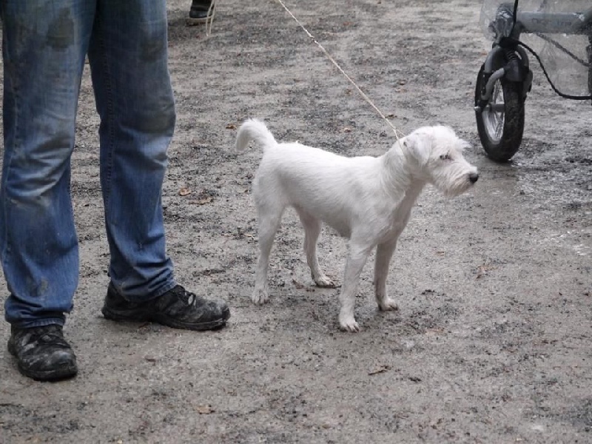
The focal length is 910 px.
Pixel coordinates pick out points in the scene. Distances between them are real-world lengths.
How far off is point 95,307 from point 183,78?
462 centimetres

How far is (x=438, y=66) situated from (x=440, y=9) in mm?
2709

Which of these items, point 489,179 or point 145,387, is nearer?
point 145,387

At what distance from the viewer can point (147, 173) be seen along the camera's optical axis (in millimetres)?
3361

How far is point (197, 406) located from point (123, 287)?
0.68 m

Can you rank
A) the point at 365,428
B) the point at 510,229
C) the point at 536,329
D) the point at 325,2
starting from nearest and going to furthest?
the point at 365,428 < the point at 536,329 < the point at 510,229 < the point at 325,2

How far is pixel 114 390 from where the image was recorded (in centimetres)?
312

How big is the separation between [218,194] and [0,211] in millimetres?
2212

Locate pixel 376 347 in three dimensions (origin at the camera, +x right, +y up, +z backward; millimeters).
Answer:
(307, -479, -3496)

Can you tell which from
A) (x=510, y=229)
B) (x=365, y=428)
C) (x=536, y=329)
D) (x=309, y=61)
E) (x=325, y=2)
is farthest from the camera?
(x=325, y=2)

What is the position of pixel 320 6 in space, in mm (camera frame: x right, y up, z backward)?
(302, 2632, -11164)

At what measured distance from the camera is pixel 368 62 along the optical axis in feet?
27.9

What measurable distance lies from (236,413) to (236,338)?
0.58 meters

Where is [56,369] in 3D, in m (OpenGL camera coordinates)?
(-0.82, -0.50, -3.13)

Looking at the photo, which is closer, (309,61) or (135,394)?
(135,394)

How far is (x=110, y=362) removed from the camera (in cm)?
332

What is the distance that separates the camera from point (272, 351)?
3.44 m

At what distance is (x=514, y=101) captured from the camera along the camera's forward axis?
212 inches

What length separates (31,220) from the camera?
3.07m

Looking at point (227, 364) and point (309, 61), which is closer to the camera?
point (227, 364)

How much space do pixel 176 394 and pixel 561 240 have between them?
2.30 m

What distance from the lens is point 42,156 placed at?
3.02 metres

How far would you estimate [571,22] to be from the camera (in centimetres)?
507
